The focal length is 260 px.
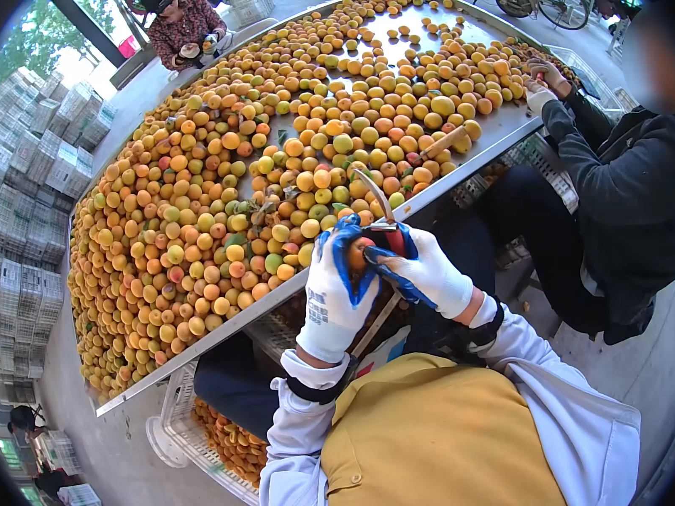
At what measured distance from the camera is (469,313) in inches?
11.42

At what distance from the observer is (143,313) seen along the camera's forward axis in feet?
1.636

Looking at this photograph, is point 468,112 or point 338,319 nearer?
point 338,319

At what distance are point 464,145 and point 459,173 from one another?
0.309ft

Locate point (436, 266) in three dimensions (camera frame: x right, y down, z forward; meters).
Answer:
(0.111, 0.015, 0.277)

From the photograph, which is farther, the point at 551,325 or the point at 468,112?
the point at 551,325

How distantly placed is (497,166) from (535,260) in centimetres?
54.6

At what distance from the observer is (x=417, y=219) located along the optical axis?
35.27 inches

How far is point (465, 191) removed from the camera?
74.8 cm

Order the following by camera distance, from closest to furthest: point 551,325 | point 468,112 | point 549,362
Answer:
point 549,362 → point 468,112 → point 551,325

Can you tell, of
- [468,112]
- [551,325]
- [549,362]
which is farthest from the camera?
[551,325]

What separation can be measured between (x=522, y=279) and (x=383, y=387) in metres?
0.767

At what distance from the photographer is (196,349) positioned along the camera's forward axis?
0.471 meters

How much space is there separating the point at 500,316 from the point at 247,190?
59.9cm

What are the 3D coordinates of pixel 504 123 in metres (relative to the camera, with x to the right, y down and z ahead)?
(0.440, -0.341, 0.514)

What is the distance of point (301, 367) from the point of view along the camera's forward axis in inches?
11.23

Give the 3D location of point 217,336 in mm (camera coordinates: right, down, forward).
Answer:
(-247, 171, 473)

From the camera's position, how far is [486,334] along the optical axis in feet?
0.945

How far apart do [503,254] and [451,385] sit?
657 millimetres

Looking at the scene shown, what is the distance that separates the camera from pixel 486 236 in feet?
1.536

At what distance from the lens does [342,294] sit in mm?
269

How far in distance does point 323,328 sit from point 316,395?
0.097m
